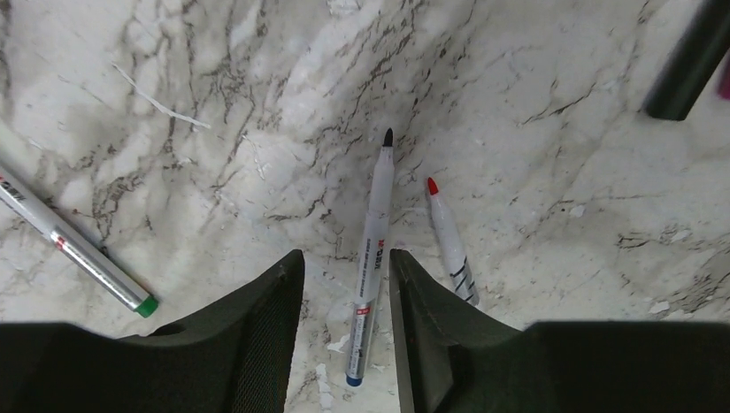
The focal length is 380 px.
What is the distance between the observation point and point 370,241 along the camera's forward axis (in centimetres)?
16.8

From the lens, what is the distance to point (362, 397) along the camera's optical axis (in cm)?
21.4

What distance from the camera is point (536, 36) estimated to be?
0.13m

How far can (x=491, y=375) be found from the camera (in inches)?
1.84

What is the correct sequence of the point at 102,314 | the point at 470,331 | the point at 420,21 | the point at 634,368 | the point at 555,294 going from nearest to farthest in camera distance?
the point at 634,368, the point at 470,331, the point at 420,21, the point at 555,294, the point at 102,314

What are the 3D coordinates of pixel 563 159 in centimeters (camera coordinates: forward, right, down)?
(15.0, 7.8, -1.8)

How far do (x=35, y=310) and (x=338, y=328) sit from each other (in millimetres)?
167

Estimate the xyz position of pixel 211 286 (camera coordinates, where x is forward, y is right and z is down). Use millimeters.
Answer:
(191, -77, 40)

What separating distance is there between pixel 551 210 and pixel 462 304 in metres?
0.09

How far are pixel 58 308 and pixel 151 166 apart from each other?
11.0cm

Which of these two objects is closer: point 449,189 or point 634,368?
point 634,368

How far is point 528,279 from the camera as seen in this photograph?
6.85 inches

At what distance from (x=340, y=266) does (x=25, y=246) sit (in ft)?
0.52

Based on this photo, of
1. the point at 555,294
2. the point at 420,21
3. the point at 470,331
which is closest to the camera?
the point at 470,331

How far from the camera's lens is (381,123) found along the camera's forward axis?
0.15 m

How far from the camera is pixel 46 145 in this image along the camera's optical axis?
0.17 m

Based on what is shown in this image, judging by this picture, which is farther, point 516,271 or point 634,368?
point 516,271

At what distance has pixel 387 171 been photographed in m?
0.16

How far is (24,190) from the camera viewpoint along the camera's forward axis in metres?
0.17

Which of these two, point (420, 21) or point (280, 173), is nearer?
point (420, 21)

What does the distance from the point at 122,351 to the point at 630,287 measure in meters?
0.20

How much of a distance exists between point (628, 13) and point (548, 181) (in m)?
0.06

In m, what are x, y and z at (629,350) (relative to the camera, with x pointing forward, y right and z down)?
(0.032, 0.023, 0.012)
